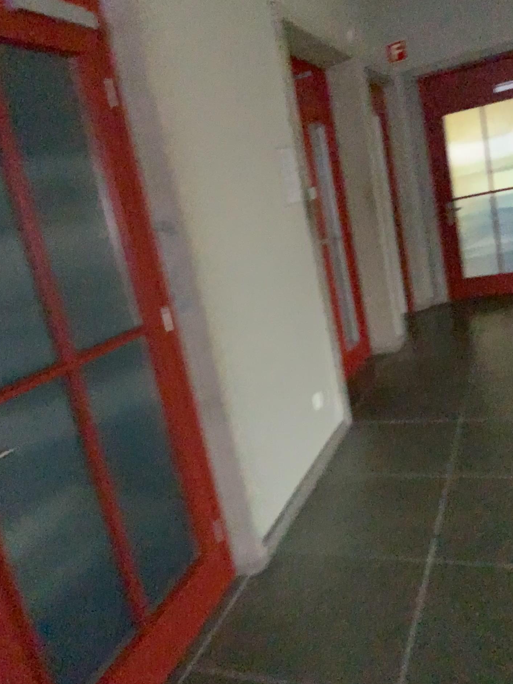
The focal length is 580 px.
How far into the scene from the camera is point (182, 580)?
2089mm

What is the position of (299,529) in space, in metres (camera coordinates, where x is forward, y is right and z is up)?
(2.66, 0.19, -0.85)

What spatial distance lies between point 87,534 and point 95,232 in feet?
3.28

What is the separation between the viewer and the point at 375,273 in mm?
4934

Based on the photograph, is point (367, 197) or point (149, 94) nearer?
point (149, 94)

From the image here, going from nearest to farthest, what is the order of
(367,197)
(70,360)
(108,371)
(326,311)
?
(70,360) → (108,371) → (326,311) → (367,197)

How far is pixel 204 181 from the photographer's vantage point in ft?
7.77

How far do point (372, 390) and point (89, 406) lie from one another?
9.14 ft

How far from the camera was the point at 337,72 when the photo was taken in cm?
454

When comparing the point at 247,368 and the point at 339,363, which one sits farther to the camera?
the point at 339,363

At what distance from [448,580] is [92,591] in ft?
4.07

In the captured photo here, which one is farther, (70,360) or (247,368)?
(247,368)

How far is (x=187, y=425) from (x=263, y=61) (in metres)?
2.02

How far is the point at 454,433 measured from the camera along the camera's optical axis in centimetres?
326

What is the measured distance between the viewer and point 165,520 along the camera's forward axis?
2284mm

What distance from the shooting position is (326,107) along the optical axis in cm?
461

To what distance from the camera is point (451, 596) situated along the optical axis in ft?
6.64

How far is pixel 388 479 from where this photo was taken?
9.53ft

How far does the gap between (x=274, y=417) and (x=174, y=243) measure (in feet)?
3.46

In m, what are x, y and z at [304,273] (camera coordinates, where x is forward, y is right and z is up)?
(3.32, 0.27, 0.39)

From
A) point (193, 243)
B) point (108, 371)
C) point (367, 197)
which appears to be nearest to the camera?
point (108, 371)

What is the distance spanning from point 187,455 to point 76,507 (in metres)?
0.56

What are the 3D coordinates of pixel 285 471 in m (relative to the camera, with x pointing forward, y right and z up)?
(2.83, 0.14, -0.63)
